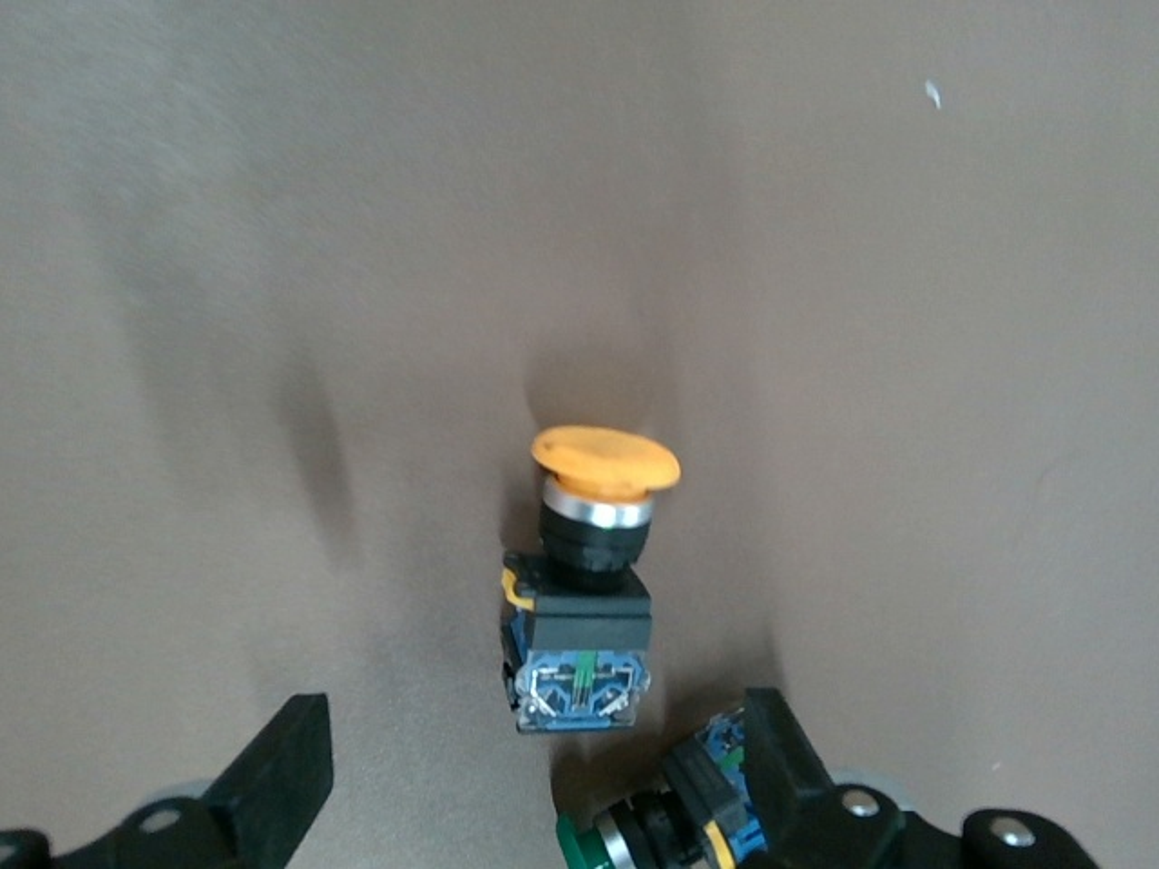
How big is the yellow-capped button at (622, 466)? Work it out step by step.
Physical span ≈ 3.7 cm
Edges: (535, 457), (679, 472)
Span in the image = sqrt((679 - 535)^2 + (472 - 457)^2) = 145 px
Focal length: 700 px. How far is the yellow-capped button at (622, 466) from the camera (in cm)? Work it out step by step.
Distance = focal length * physical span / span in the image = 700 * 3.7 / 145 = 17.9 cm
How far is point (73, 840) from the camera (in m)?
0.18
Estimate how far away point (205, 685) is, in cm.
18.3
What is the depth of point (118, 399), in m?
0.17
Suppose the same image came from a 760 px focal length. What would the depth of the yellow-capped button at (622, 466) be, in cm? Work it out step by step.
Distance = focal length * physical span / span in the image = 760 * 3.7 / 145 = 19.4 cm
